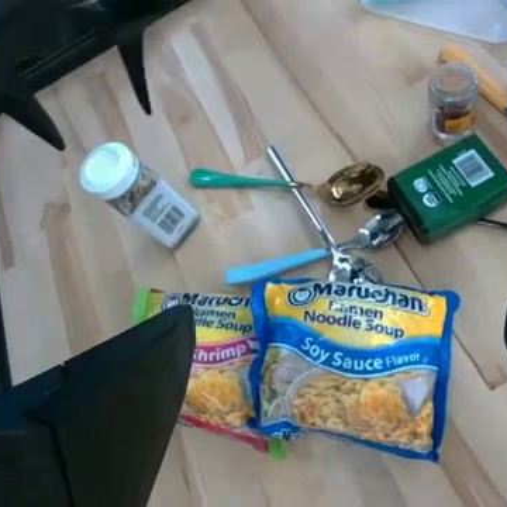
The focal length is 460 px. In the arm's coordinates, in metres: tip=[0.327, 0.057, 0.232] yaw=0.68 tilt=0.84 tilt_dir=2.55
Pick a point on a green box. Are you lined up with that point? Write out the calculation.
Green box: pixel (458, 183)
Spot straight below the gripper: (439, 413)
Error right in the picture: about 0.033 m
Error up in the picture: about 0.163 m
Picture right, in the arm's axes = (cos(yaw), sin(yaw)) = (cos(0.68), sin(0.68)) = (0.778, 0.629)
Picture up, in the arm's axes = (-sin(yaw), cos(yaw)) = (-0.629, 0.778)
Move = error right * picture right + error up * picture up = 0.033 * (0.778, 0.629) + 0.163 * (-0.629, 0.778) = (-0.077, 0.148) m
Goal = tip + move = (0.327, 0.057) + (-0.077, 0.148) = (0.250, 0.205) m
Length of the move = sqrt((-0.077)^2 + 0.148^2) = 0.167 m
Lined up (within 0.02 m)? 0.167 >= 0.02, so no
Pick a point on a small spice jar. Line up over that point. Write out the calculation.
Small spice jar: pixel (452, 79)
Spot straight below the gripper: (439, 413)
Error right in the picture: about 0.040 m
Error up in the picture: about 0.244 m
Picture right, in the arm's axes = (cos(yaw), sin(yaw)) = (cos(0.68), sin(0.68)) = (0.778, 0.629)
Picture up, in the arm's axes = (-sin(yaw), cos(yaw)) = (-0.629, 0.778)
Move = error right * picture right + error up * picture up = 0.040 * (0.778, 0.629) + 0.244 * (-0.629, 0.778) = (-0.122, 0.215) m
Goal = tip + move = (0.327, 0.057) + (-0.122, 0.215) = (0.205, 0.272) m
Length of the move = sqrt((-0.122)^2 + 0.215^2) = 0.247 m
Lined up already (within 0.02 m)? 0.247 >= 0.02, so no
